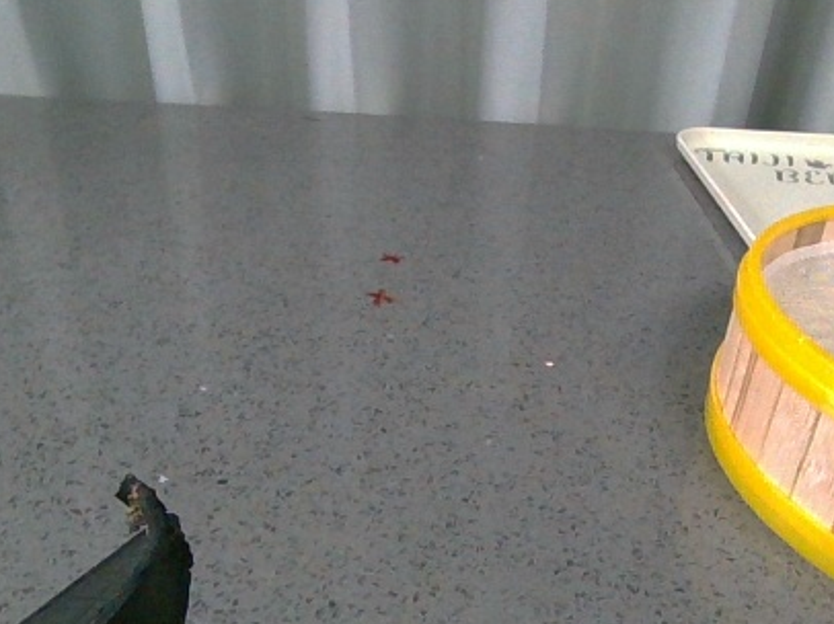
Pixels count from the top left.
tool tip to the steamer basket at pixel column 818, row 444 along axis = 129 millimeters
lateral correction for the steamer basket at pixel column 818, row 444 = right 104 millimeters
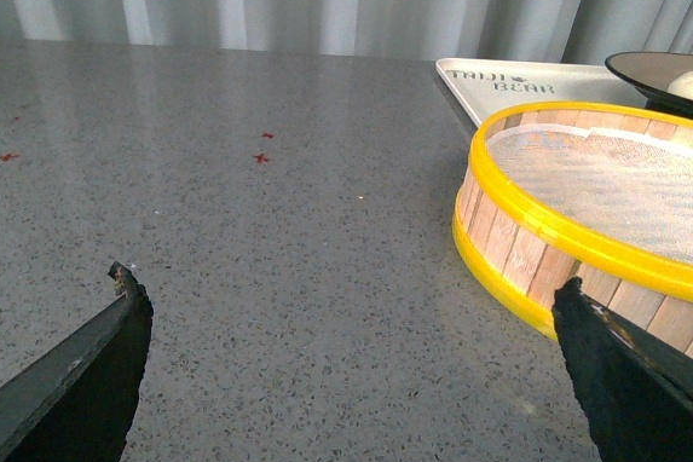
tool tip to the steamer basket at pixel column 521, row 248 along axis = 126 millimeters
lateral correction for the steamer basket at pixel column 521, row 248 = right 104 millimeters
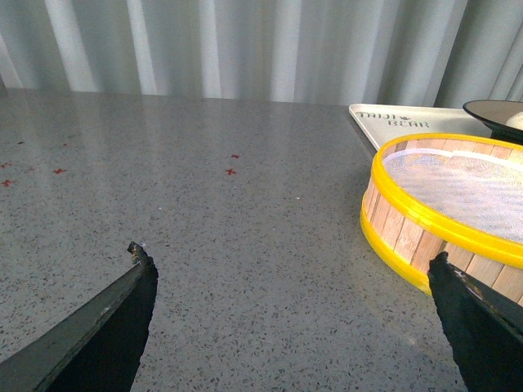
tool tip to the steamer basket at pixel column 404, row 229 along axis = 129 millimeters
lateral correction for the steamer basket at pixel column 404, row 229 = right 102 millimeters
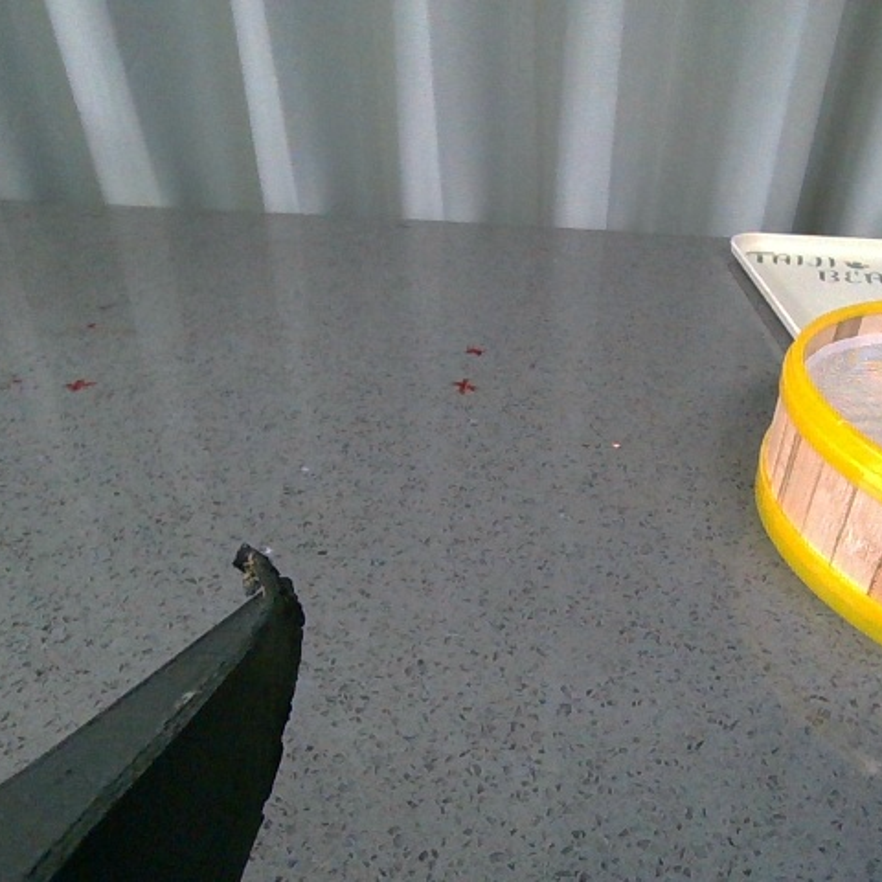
tool tip to the steamer basket at pixel column 860, row 522 along axis = 126 millimeters
lateral correction for the steamer basket at pixel column 860, row 522 = right 103 millimeters
